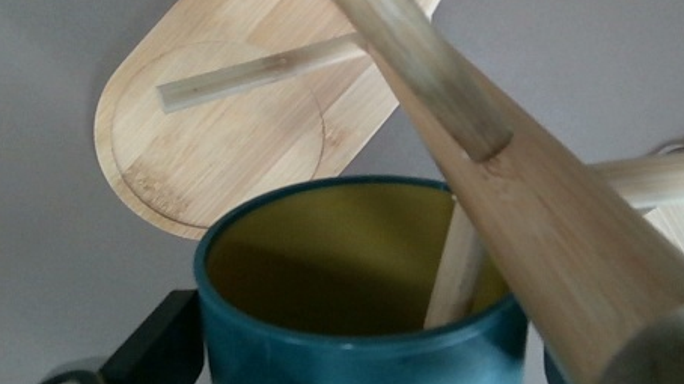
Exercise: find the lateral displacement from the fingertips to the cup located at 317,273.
left 18 mm
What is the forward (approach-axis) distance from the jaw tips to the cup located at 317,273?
16 mm
